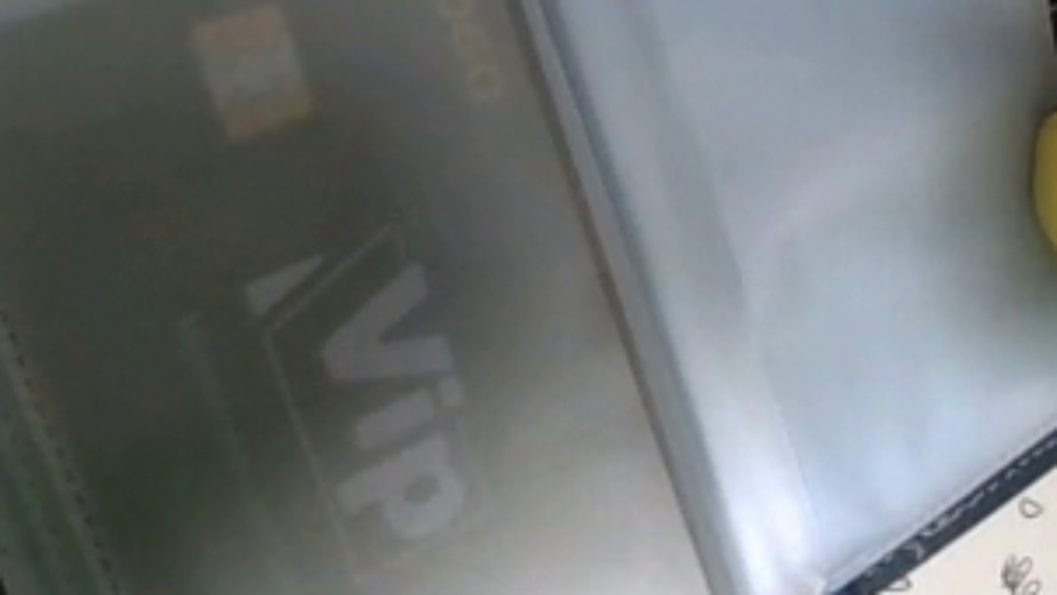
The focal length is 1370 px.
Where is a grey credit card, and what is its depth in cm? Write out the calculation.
Location: (271, 208)
Opposite edges: (81, 500), (619, 320)
Size in the image = √((619 - 81)² + (500 - 320)²) = 567 px
True size ≈ 5.3 cm
Distance from the camera = focal length · true size / size in the image = 1370 · 5.3 / 567 = 12.8 cm
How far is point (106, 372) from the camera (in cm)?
11.5
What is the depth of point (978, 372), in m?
0.168
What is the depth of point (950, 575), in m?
0.175
